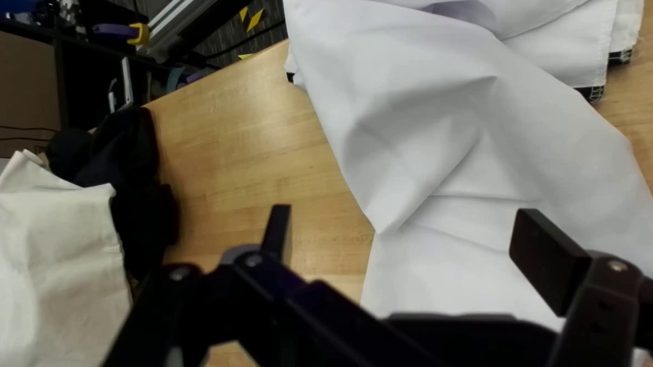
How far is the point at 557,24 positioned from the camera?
28.9 centimetres

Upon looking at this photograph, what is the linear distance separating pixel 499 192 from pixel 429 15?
14.0cm

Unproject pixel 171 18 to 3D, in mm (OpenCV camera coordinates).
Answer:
(-205, -219, 534)

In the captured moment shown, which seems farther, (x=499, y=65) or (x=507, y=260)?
(x=507, y=260)

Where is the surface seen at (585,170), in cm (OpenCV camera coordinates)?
(14.9, -0.7, 23.0)

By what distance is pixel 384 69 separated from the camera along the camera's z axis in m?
0.27

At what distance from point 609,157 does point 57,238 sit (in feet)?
1.83

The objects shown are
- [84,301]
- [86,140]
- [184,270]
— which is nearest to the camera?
[184,270]

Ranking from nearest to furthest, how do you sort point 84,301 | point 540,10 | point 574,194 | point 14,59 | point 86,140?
point 574,194 → point 540,10 → point 84,301 → point 86,140 → point 14,59

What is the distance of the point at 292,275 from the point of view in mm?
106

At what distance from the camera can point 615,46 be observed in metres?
0.27

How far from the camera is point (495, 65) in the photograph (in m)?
0.24

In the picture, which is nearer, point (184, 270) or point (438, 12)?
point (184, 270)

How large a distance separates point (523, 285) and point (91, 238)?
47.3 cm

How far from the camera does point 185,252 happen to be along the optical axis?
0.55 m

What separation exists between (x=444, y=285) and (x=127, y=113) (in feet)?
1.70

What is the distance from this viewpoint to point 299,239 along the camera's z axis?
1.403 feet

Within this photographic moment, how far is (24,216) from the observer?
19.24 inches

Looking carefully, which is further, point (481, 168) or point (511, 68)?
point (481, 168)

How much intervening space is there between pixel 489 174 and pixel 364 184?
10.1 centimetres

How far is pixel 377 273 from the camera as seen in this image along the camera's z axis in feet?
1.19

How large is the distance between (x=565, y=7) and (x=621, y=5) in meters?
0.03

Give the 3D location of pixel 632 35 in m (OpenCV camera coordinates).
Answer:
(0.200, -0.097, 0.261)
